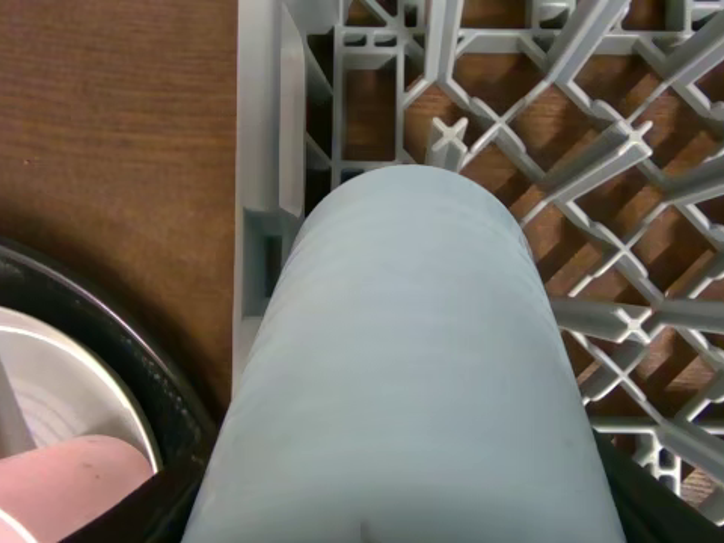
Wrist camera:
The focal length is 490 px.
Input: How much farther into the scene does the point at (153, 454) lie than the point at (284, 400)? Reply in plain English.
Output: Taking the point at (284, 400) as the reference, the point at (153, 454) is farther away by 6 in.
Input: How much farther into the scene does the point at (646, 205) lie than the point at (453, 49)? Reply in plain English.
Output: Taking the point at (453, 49) as the reference, the point at (646, 205) is farther away by 1 in.
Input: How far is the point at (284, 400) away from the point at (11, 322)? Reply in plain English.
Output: The actual distance between the point at (284, 400) and the point at (11, 322) is close to 9 in.
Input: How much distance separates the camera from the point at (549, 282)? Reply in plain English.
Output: Relative to the camera, the point at (549, 282) sits at a depth of 9 in.
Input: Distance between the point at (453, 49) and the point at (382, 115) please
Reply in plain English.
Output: The estimated distance from the point at (382, 115) to the point at (453, 49) is 2 in.
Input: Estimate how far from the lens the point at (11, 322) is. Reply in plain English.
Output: The camera sees the point at (11, 322) at a depth of 9 in.
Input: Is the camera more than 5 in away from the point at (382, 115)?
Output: yes
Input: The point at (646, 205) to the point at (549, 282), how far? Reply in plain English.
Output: In the real scene, the point at (646, 205) and the point at (549, 282) are separated by 2 in, point to point.
